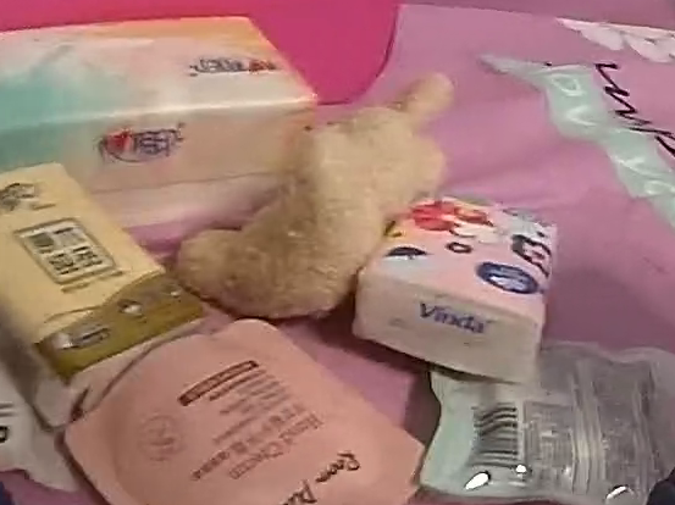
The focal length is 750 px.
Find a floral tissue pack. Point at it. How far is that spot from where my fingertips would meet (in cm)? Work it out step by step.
Where the fingertips would meet: pixel (325, 465), depth ≈ 13.1 cm
Floral tissue pack: pixel (455, 286), depth ≈ 20.2 cm
Forward = object depth - fingertip depth = 20.2 - 13.1 = 7.1 cm
Right of the fingertips ≈ 3.5 cm
Down from the fingertips ≈ -3.0 cm
Straight-line distance = √(forward² + right² + down²) = √(7.1² + 3.5² + (-3.0)²) = 8.5 cm
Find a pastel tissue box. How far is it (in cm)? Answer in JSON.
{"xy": [126, 103], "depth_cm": 23.1}
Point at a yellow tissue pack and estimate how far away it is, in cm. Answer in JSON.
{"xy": [53, 261], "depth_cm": 18.8}
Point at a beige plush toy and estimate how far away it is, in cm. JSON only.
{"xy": [321, 225], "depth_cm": 19.9}
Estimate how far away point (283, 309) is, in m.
0.220
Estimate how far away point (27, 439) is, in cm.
17.4
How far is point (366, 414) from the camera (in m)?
0.196
